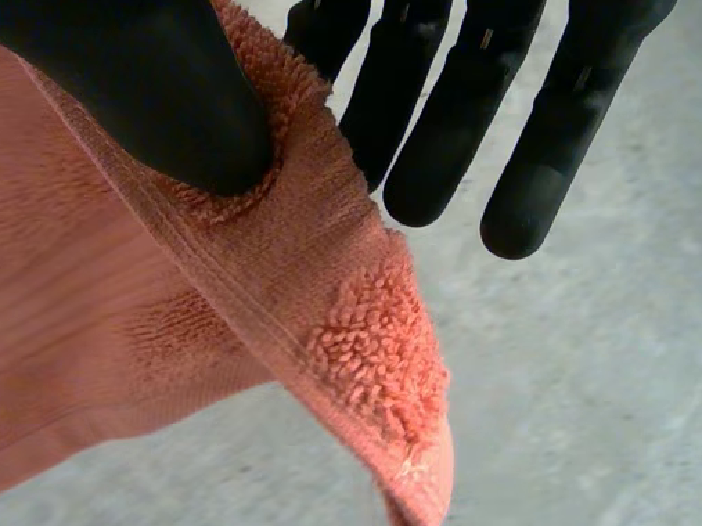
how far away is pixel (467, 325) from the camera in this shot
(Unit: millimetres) 714 mm
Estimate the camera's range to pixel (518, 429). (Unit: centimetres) 75.1 cm
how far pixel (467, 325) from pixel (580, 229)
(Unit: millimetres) 239 mm
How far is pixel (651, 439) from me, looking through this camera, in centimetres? 85.7 cm
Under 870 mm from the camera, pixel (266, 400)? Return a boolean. true
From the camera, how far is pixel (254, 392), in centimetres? 59.8 cm
